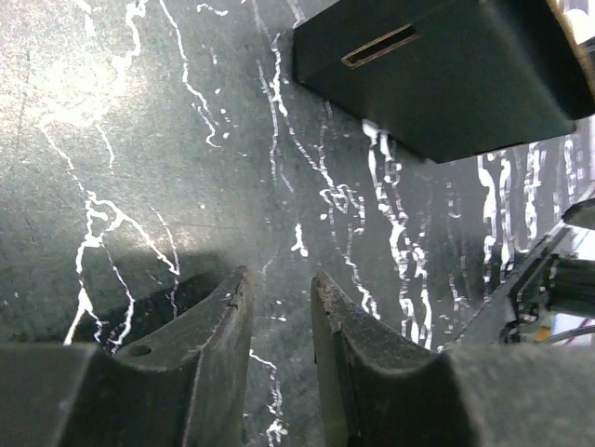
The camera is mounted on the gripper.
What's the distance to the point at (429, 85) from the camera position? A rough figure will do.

0.18 m.

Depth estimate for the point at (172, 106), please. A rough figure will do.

0.14 m.

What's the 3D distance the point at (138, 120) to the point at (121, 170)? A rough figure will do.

0.02 m.

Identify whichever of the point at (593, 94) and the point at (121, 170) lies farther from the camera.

The point at (593, 94).

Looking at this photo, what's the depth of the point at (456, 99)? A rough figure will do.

0.19 m.

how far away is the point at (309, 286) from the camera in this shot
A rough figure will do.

0.19 m.

